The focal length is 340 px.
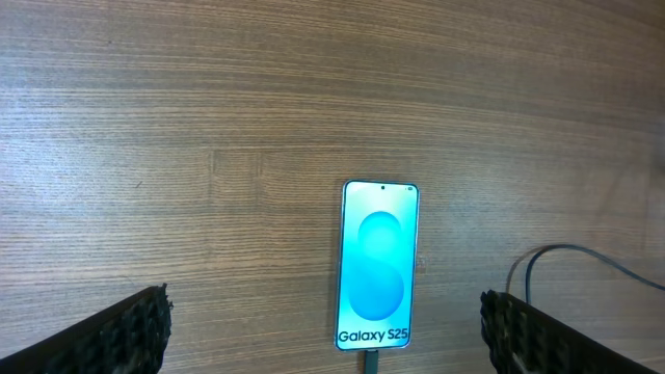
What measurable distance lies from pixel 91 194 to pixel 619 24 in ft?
1.833

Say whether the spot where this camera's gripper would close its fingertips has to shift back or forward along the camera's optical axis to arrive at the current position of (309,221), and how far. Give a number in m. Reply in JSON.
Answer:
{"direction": "forward", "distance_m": 0.190}

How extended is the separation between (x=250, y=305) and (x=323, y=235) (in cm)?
8.2

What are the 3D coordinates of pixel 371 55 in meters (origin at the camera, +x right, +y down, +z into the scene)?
(0.034, -0.119, 0.301)

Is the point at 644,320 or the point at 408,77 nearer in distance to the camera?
the point at 408,77

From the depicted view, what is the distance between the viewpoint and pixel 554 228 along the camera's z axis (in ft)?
1.165

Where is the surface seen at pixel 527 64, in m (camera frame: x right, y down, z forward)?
(0.202, -0.128, 0.347)

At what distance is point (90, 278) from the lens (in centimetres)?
24.2

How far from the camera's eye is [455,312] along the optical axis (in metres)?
0.323

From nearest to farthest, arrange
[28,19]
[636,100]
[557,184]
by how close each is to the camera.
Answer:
[28,19] < [557,184] < [636,100]

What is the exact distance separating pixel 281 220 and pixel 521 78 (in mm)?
283

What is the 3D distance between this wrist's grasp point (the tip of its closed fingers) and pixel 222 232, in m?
0.192

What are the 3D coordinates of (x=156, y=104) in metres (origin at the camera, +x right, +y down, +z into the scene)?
(-0.134, -0.064, 0.254)

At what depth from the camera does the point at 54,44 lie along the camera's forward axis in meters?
0.237

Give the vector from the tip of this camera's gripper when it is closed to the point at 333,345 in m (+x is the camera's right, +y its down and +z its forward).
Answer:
(0.001, 0.102, 0.195)

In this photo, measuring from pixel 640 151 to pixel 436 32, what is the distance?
0.951 ft

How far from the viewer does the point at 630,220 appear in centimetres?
38.5

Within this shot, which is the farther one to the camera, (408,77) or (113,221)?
(408,77)

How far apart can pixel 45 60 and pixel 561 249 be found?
49.1cm

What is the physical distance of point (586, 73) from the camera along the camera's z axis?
0.369 metres

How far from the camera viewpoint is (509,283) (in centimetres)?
34.0

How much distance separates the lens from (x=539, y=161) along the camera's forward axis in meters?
0.350

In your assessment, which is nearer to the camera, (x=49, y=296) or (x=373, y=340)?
(x=49, y=296)

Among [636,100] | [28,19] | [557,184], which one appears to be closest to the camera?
[28,19]

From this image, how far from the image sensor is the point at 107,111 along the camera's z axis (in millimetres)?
245

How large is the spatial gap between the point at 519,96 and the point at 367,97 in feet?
0.548

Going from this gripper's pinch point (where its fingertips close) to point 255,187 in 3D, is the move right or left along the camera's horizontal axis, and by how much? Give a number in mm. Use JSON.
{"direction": "left", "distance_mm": 62}
